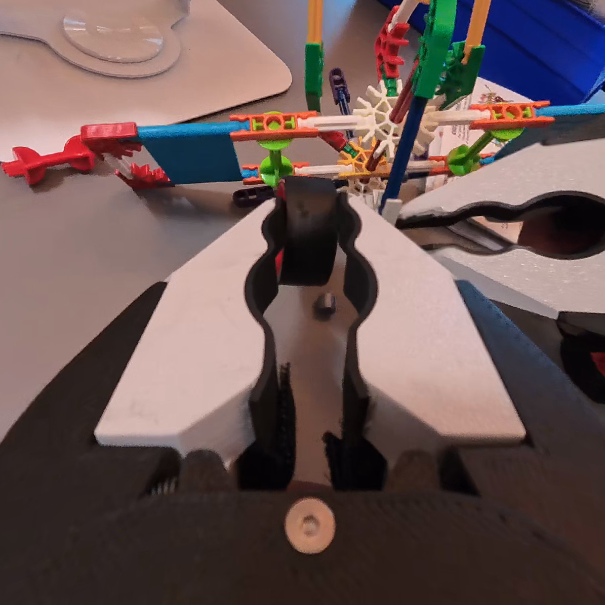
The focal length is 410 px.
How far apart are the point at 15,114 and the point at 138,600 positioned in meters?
0.255

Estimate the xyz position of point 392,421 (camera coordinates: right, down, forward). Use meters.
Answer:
(0.015, 0.019, 0.070)

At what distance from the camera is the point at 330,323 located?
0.222 meters

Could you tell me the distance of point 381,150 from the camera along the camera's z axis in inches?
6.59

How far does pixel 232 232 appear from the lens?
110 millimetres

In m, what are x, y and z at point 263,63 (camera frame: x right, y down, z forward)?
(-0.032, -0.194, 0.305)

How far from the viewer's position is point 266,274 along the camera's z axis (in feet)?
0.334

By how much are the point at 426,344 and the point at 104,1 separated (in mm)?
349

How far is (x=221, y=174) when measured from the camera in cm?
19.8

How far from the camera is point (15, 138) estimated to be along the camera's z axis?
0.209 metres

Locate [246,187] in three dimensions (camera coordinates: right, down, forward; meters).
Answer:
(-0.034, -0.072, 0.244)

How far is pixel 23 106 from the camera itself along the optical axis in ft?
0.717

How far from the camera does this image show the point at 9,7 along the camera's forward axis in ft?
0.805

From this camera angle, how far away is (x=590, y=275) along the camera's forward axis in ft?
0.444

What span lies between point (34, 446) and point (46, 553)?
1.6 centimetres

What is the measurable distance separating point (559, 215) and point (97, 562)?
19.3 centimetres
